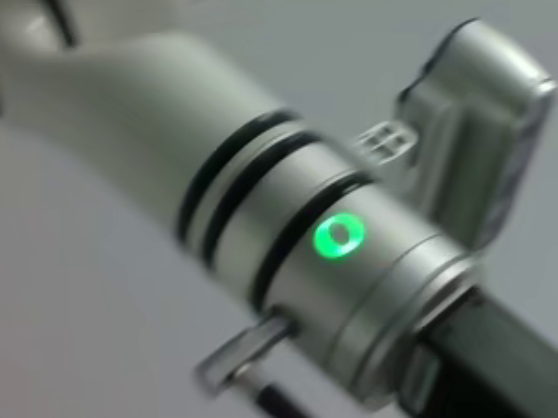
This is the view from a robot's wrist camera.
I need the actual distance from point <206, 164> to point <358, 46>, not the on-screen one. 454 mm
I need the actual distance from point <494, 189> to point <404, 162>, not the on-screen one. 24 mm
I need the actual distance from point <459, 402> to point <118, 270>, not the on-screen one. 467 mm
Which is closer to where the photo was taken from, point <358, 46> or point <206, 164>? point <206, 164>
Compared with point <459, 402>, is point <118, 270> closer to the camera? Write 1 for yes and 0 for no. 0
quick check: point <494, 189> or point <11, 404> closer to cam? point <494, 189>
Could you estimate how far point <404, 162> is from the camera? 262 mm
